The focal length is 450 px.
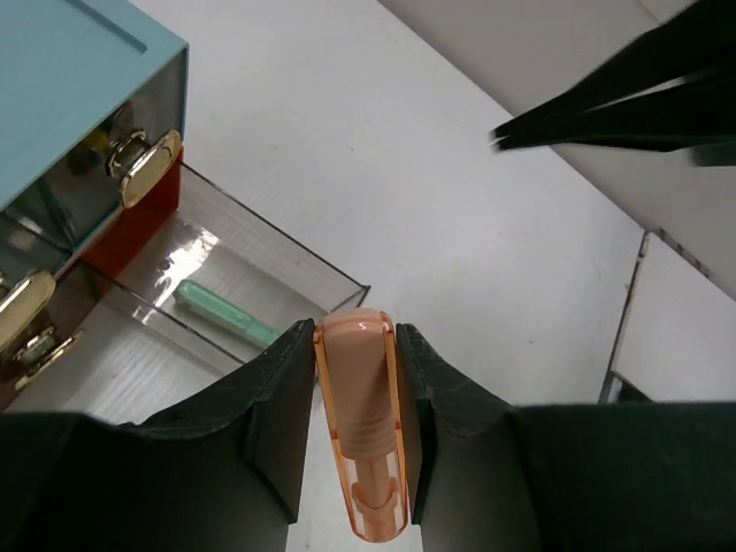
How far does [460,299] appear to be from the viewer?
379 millimetres

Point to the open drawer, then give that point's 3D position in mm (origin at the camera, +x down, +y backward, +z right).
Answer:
(313, 276), at (-4, -334, -43)

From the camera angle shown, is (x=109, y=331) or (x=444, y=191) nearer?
(x=109, y=331)

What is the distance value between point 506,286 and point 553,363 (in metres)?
0.08

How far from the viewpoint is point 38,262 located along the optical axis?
0.592 feet

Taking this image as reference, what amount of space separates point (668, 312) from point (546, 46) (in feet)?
0.99

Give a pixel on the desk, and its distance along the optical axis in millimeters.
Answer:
(460,219), 408 millimeters

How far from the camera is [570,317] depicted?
422 millimetres

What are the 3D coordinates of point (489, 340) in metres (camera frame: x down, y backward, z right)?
(0.049, -0.377, 0.099)

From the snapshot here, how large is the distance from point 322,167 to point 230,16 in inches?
6.17

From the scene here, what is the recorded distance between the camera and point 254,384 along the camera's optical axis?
9.1 centimetres

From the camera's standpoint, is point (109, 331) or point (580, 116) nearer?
point (580, 116)

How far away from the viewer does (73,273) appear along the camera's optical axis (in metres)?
0.21

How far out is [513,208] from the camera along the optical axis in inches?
17.27

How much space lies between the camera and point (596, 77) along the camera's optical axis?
15.8 centimetres

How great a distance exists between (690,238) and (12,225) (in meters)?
0.60

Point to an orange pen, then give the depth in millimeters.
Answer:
(359, 460), 156 millimeters

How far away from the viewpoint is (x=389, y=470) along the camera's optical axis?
0.16 m

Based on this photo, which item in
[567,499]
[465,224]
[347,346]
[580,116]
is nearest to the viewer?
[567,499]

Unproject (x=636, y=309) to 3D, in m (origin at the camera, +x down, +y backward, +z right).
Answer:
(0.028, -0.457, 0.271)
